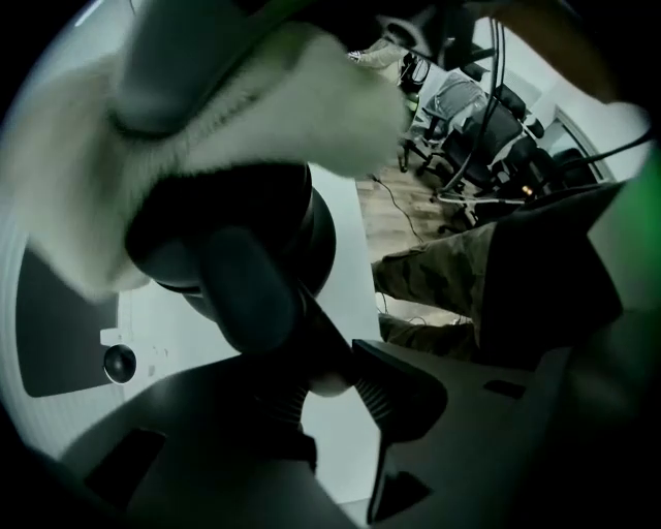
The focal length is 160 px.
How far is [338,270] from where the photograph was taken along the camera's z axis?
0.890ft

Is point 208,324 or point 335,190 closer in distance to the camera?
point 208,324

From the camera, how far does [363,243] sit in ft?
0.956

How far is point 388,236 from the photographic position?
1163mm

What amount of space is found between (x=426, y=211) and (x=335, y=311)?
1485 millimetres

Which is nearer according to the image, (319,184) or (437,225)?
(319,184)

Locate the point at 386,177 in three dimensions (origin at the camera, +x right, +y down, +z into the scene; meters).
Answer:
(0.547, -0.847, 1.348)

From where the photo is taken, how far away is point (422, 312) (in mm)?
1077

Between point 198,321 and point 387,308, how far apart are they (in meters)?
1.074

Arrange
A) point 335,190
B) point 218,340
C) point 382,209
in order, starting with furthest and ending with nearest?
point 382,209, point 335,190, point 218,340

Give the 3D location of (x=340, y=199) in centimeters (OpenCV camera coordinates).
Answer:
(2.1, -13.6, 31.4)

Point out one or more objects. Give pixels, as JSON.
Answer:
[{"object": "cloth", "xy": [207, 124]}]

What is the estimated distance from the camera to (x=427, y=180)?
142.3 cm

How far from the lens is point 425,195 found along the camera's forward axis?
4.420ft

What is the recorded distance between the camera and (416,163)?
1482mm

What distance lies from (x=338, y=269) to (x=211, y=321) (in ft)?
0.794

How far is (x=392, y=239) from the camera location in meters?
1.162

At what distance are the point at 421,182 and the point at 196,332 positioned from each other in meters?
1.958
